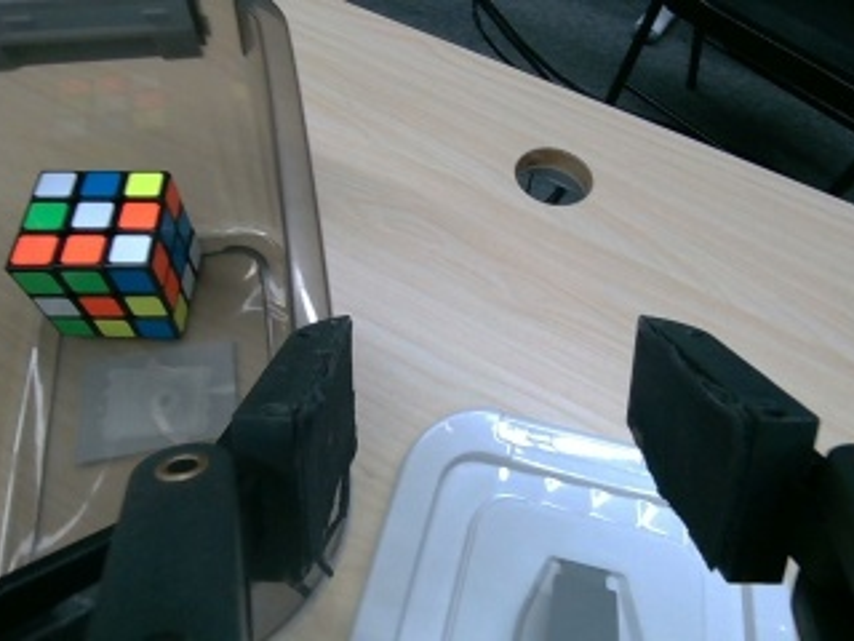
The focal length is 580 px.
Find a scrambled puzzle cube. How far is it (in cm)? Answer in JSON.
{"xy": [102, 265], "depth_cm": 23.3}
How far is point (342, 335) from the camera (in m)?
0.094
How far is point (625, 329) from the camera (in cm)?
31.1
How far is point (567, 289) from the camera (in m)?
0.321
